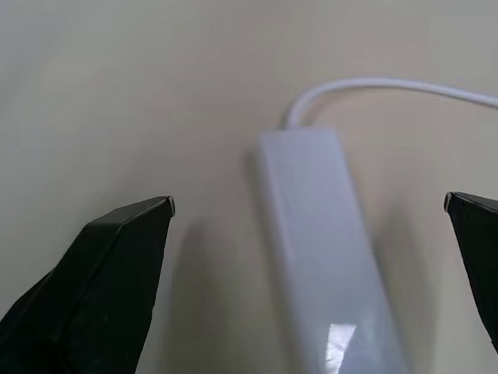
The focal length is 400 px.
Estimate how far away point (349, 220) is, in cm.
11.5
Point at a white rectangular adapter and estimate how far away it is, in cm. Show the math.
Location: (302, 194)
Endpoints: (286, 288), (376, 265)
Apparent span = √((376 - 286)² + (288 - 265)²) = 93 px
True span ≈ 2.6 cm
Depth = focal length · true span / apparent span = 400 · 2.6 / 93 = 11.2 cm
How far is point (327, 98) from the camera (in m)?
0.141
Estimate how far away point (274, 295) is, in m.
0.111
